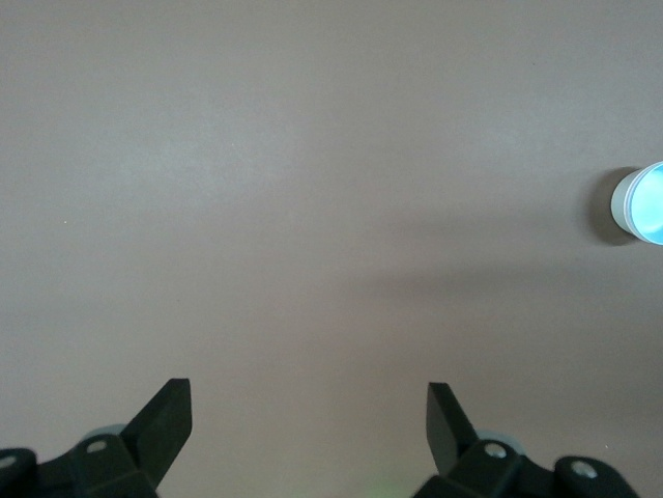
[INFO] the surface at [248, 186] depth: 0.601 m
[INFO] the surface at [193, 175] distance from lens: 0.596 m
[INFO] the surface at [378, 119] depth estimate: 0.590 m
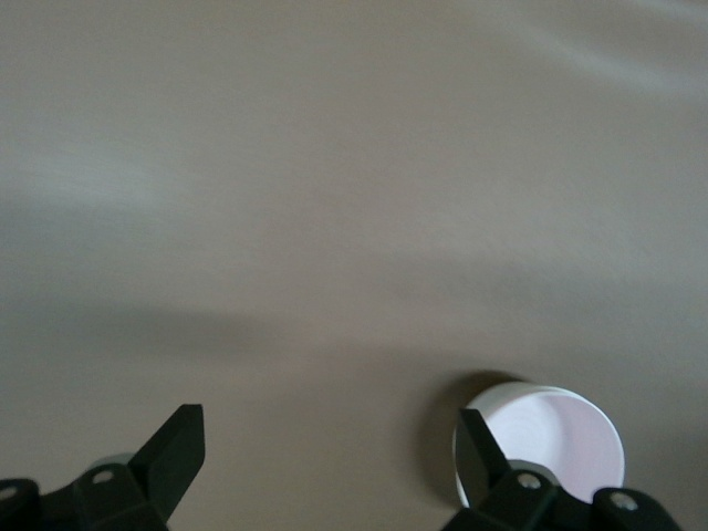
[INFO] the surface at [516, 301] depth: 0.326 m
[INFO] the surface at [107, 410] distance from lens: 0.303 m
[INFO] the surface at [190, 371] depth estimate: 0.307 m
